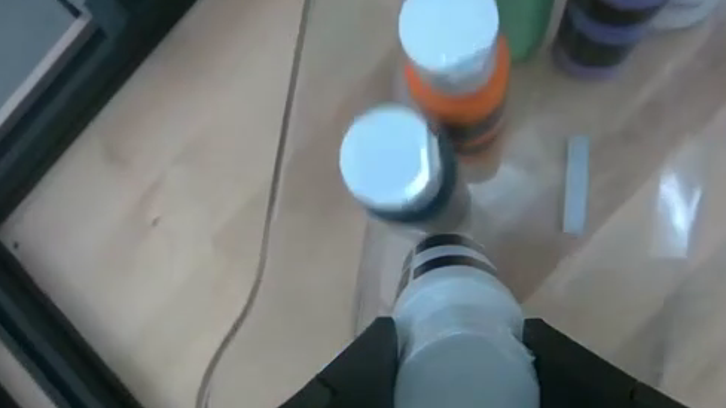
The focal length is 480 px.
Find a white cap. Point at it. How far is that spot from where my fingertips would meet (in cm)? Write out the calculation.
Where the fingertips would meet: pixel (473, 339), depth ≈ 11.0 cm
White cap: pixel (450, 9), depth ≈ 12.6 cm
Forward = object depth - fingertip depth = 12.6 - 11.0 = 1.6 cm
Right of the fingertips ≈ -0.4 cm
Down from the fingertips ≈ -8.3 cm
Distance = √(forward² + right² + down²) = √(1.6² + (-0.4)² + (-8.3)²) = 8.5 cm
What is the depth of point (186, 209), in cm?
24.9
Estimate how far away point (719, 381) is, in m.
0.21
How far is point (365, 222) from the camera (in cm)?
23.5
